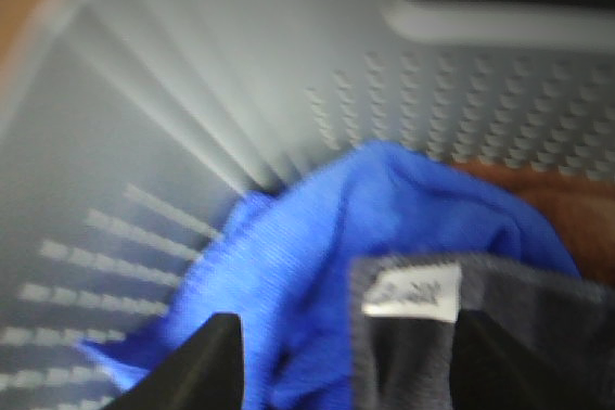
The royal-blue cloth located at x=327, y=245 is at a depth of 183 mm.
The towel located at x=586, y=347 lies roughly 75 mm from the fingertips.
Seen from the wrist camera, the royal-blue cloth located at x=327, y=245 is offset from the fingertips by 5 mm left.
